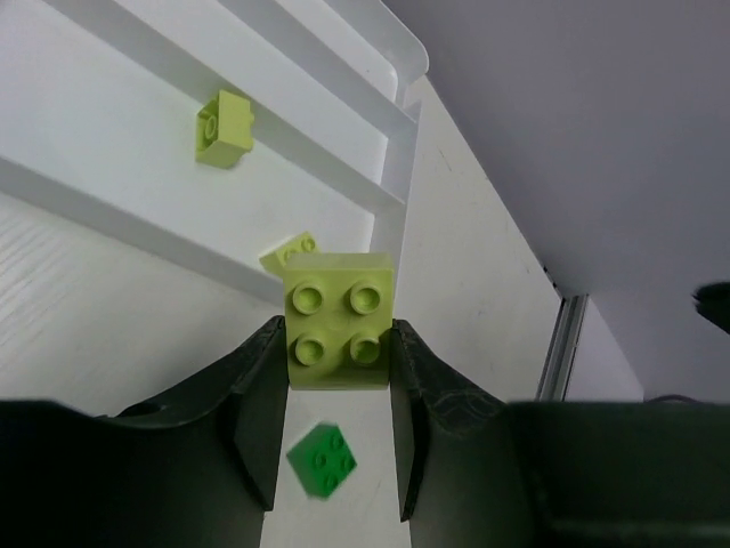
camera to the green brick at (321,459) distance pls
about 26.9 centimeters
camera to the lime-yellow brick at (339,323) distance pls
about 13.4 centimeters
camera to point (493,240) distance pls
about 49.0 centimeters
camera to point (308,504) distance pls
about 27.7 centimeters
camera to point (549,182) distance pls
about 54.2 centimeters
